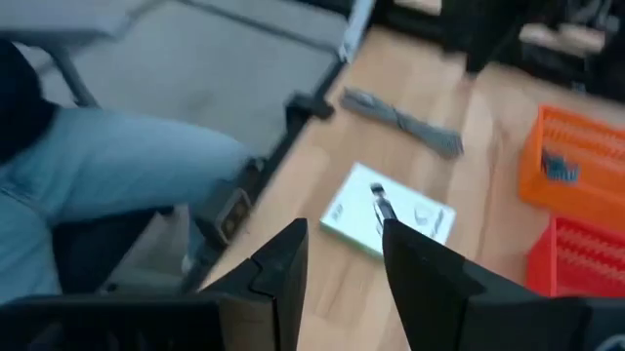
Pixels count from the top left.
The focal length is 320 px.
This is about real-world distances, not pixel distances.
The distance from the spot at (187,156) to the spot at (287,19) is 5.8ft.
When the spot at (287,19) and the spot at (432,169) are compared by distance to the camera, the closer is the spot at (432,169).
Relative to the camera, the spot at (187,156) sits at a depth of 1.9ft.
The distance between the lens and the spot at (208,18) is 6.5ft.
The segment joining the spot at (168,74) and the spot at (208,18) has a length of 1.9ft.
